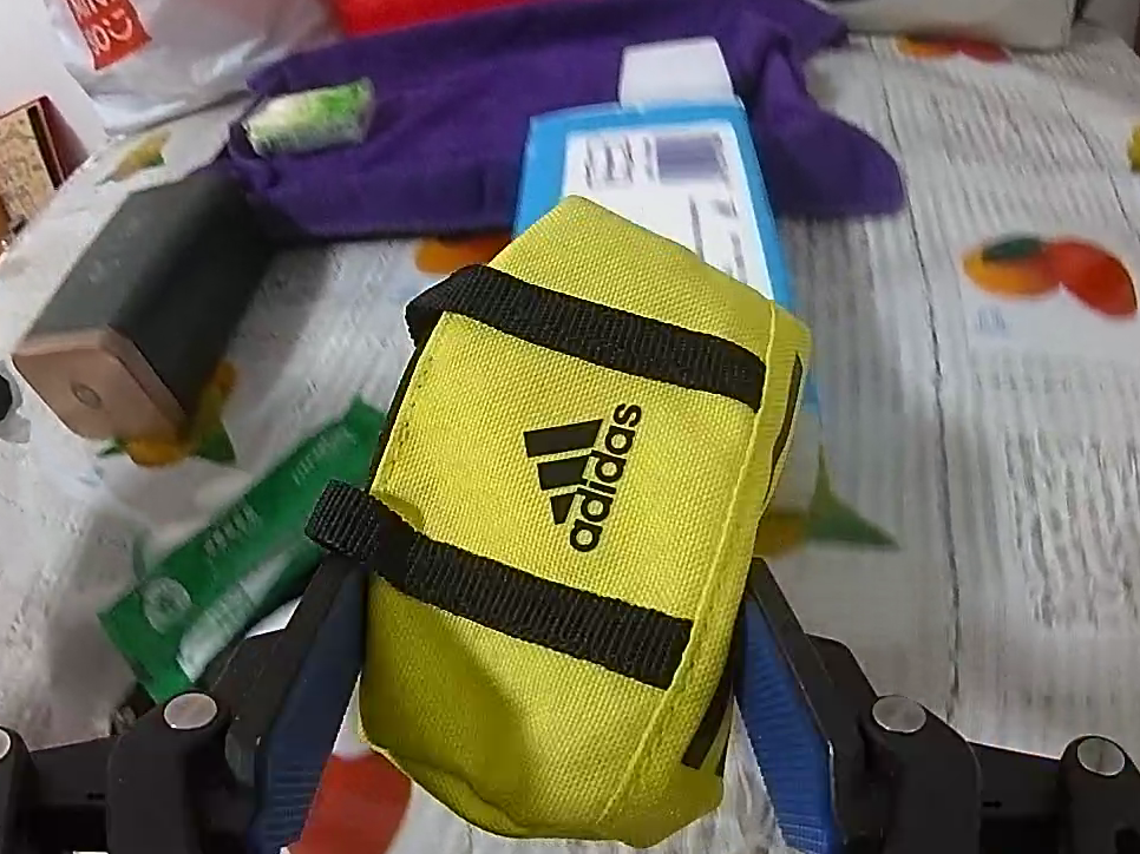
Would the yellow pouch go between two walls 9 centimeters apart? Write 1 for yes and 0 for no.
1
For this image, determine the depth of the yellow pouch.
Roughly 11.1 centimeters.
